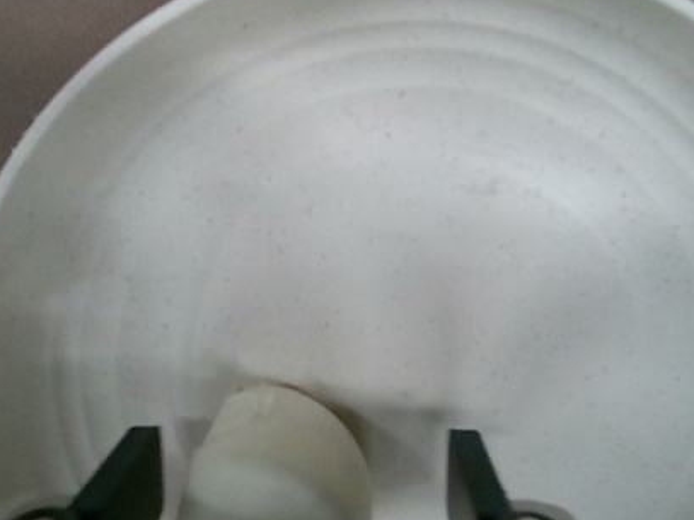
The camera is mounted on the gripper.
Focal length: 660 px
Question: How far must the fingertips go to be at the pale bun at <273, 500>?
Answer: 40 millimeters.

